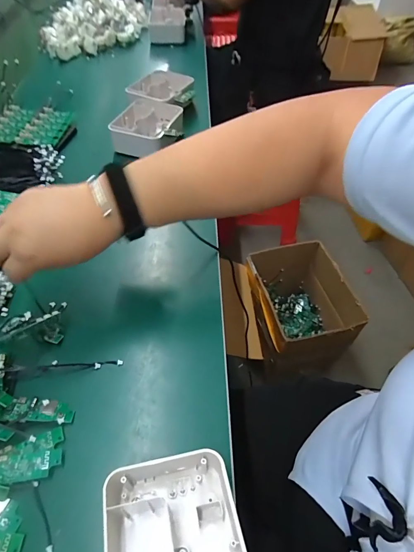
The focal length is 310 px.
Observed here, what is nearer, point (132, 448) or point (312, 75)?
point (132, 448)

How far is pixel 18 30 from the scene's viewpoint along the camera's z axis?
4.176ft

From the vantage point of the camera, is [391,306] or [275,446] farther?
[391,306]

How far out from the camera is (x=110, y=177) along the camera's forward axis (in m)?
0.304

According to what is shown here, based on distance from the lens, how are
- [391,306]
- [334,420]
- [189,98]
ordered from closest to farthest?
[334,420]
[189,98]
[391,306]

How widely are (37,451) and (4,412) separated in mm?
53

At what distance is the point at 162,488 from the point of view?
252 mm

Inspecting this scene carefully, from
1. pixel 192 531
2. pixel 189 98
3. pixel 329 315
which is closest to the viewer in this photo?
pixel 192 531

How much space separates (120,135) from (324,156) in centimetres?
39.4

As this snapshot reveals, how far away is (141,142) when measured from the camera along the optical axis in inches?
22.41

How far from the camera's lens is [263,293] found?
91.3 centimetres

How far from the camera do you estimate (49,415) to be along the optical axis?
28.9cm

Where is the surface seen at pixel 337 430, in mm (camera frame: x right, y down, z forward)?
(168, 202, 386)

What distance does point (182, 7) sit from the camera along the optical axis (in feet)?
3.294

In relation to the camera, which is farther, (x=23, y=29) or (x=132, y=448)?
(x=23, y=29)

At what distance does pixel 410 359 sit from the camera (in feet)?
0.898

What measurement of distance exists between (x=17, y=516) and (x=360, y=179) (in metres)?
0.403

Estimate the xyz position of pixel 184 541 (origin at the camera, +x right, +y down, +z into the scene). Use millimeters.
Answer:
(-18, 215, 224)

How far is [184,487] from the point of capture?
25.4 cm

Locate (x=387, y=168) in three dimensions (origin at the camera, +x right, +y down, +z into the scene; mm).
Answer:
(134, -77, 255)

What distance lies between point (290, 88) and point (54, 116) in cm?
75.6

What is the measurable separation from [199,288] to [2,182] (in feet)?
1.179

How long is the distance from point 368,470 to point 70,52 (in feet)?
3.384
